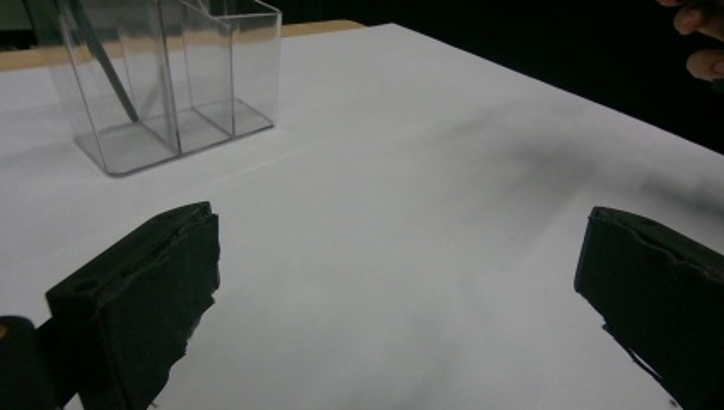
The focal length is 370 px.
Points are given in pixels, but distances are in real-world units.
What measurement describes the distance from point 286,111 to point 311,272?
0.590ft

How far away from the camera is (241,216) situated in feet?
0.710

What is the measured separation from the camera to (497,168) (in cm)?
31.5

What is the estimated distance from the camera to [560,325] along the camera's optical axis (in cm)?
19.8

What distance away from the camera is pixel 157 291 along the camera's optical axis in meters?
0.066

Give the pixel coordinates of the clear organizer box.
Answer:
[166, 81]

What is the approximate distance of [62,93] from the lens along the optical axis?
8.49 inches

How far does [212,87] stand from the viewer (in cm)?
23.8

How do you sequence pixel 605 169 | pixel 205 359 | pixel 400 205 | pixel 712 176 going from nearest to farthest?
pixel 205 359
pixel 400 205
pixel 605 169
pixel 712 176

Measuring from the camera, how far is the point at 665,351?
6.1cm

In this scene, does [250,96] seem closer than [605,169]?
Yes

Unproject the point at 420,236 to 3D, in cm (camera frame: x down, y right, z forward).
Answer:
(1.9, 3.7, 23.2)

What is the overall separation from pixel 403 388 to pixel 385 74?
0.368 metres

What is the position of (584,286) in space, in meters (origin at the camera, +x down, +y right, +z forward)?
(0.017, 0.047, 0.078)

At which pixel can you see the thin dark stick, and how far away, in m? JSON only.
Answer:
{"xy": [98, 55], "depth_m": 0.181}

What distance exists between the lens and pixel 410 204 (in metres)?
0.255

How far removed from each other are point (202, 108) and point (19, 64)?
9.84 inches

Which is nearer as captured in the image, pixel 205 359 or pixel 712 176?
pixel 205 359

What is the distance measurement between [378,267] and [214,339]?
89mm
